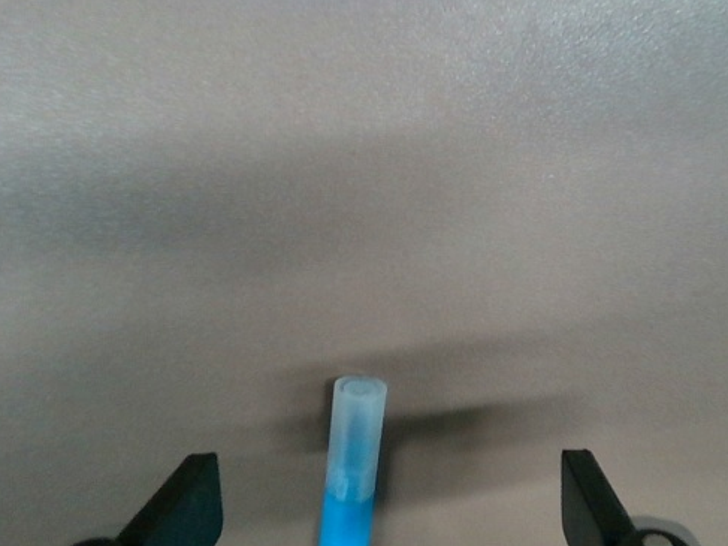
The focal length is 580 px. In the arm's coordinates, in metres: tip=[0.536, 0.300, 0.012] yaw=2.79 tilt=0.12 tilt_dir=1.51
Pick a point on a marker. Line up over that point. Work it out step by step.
Marker: at (353, 503)
Spot straight below the gripper: (392, 434)
Gap right in the picture ≈ -0.012 m
Gap up in the picture ≈ -0.017 m
Picture right, in the arm's axes = (cos(yaw), sin(yaw)) = (cos(2.79), sin(2.79)) = (-0.939, 0.344)
Picture up, in the arm's axes = (-sin(yaw), cos(yaw)) = (-0.344, -0.939)
Move = gap right × picture right + gap up × picture up = -0.012 × (-0.939, 0.344) + (-0.017) × (-0.344, -0.939) = (0.017, 0.012) m
Goal = tip + move = (0.536, 0.300) + (0.017, 0.012) = (0.553, 0.312) m
Length of the move = √(0.017² + 0.012²) = 0.021 m
Lined up already (within 0.02 m)? 0.021 ≥ 0.02, so no
